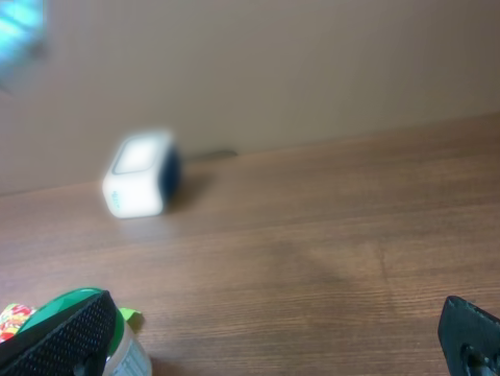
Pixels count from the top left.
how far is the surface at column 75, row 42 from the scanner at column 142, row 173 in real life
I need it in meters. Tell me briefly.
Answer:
They're about 0.258m apart.
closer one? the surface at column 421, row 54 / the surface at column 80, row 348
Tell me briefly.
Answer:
The surface at column 80, row 348 is closer to the camera.
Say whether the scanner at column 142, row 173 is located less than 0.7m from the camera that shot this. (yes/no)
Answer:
Yes
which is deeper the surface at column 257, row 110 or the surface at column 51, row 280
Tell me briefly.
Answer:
The farther one is the surface at column 257, row 110.
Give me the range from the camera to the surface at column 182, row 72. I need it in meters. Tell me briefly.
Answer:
0.571m.
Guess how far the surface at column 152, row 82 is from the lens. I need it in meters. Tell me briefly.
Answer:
Its depth is about 0.587m.
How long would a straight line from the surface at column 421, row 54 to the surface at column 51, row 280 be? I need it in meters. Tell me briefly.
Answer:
Estimated: 0.612m.
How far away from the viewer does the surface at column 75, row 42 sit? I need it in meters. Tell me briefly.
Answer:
I'd say 0.566m.
